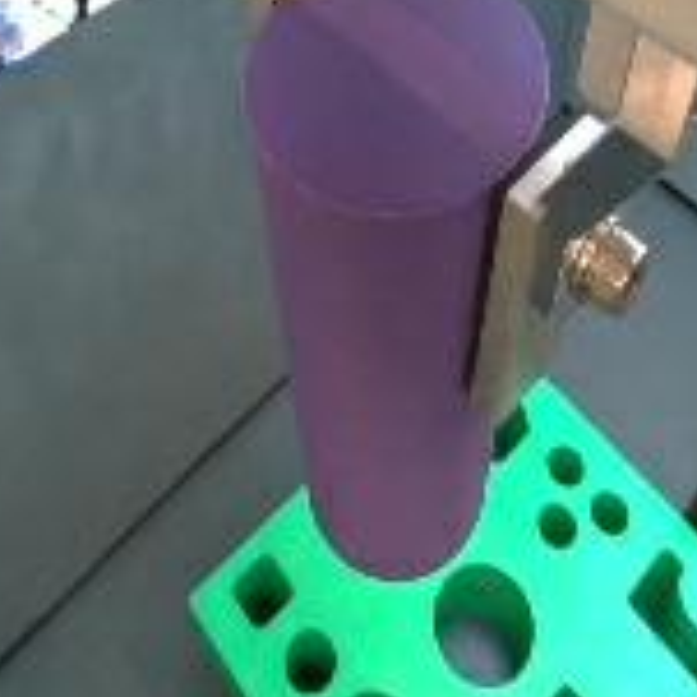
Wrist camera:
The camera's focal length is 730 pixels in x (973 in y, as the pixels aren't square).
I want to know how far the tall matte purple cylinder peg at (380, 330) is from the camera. Approx. 121 millimeters.
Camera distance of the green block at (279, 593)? Approx. 408 millimeters.
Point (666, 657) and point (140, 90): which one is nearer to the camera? Point (666, 657).
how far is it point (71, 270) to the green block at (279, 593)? Approx. 186 millimeters.
